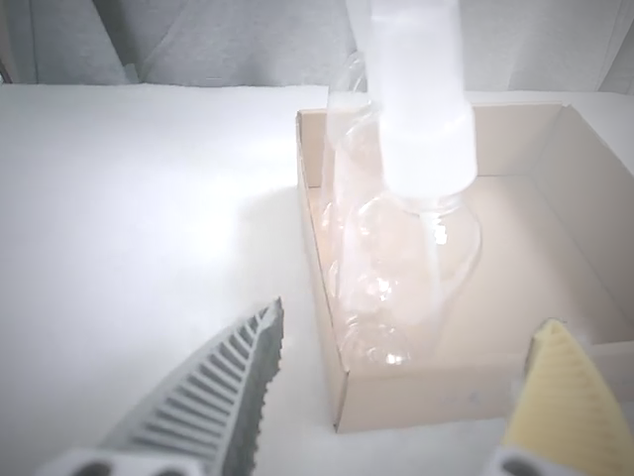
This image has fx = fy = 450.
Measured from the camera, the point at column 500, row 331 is 237 millimetres away.
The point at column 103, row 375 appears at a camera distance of 211 millimetres.
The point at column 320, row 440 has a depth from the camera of 192 millimetres.
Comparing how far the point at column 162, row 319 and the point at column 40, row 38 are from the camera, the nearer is the point at column 162, row 319.
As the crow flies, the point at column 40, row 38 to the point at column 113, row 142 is 131 millimetres.
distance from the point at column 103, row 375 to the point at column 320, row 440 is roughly 106 millimetres
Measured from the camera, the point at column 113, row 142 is 346 millimetres away.
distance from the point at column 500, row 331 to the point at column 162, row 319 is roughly 177 millimetres
